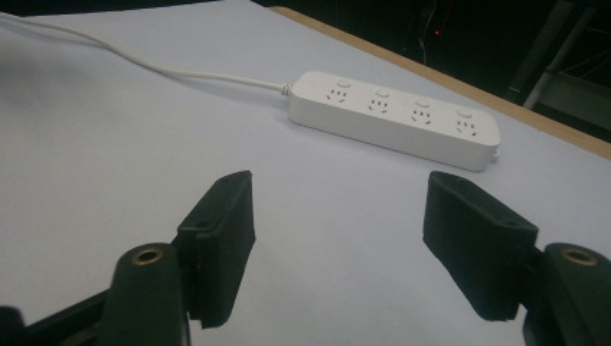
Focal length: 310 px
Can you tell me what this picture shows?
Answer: A white power strip with a cord lies on a white-covered table, with two dark gripper fingers in the foreground.
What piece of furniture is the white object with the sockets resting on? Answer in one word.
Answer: Table
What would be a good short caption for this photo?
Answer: Gripper facing a power strip
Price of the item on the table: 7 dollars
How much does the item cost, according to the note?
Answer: 7 dollars
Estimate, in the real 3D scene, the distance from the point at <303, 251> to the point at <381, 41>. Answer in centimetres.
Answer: 175.9cm
